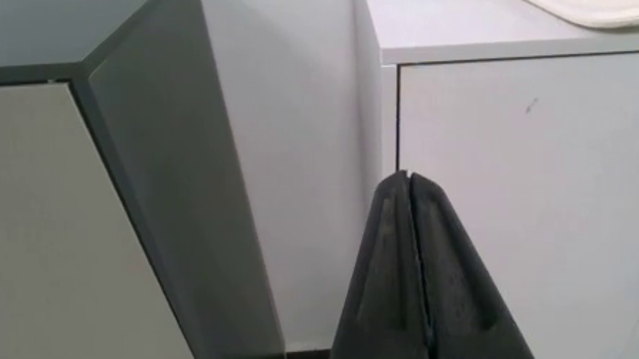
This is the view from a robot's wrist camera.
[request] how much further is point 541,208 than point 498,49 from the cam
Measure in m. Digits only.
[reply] 0.080
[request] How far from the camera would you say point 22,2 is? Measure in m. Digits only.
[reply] 0.338
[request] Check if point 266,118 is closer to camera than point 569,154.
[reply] no
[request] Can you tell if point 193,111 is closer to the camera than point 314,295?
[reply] yes
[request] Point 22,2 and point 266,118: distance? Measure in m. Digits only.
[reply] 0.249
